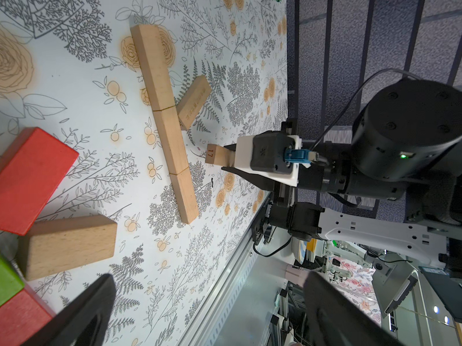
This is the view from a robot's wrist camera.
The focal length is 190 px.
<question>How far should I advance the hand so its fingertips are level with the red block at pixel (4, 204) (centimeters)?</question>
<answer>3 cm along the approach axis.</answer>
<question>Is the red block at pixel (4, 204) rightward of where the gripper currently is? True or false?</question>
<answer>False</answer>
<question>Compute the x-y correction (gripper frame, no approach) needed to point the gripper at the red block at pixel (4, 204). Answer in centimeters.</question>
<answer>It's 12 cm to the left and 2 cm up in the gripper's frame.</answer>
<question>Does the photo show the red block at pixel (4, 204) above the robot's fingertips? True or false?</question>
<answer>True.</answer>
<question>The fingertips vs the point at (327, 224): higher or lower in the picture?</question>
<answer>The fingertips are lower in the picture.</answer>
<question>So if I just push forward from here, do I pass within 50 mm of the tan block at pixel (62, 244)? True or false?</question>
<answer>False</answer>
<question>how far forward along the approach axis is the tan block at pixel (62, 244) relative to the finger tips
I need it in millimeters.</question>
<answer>40 mm or so.</answer>
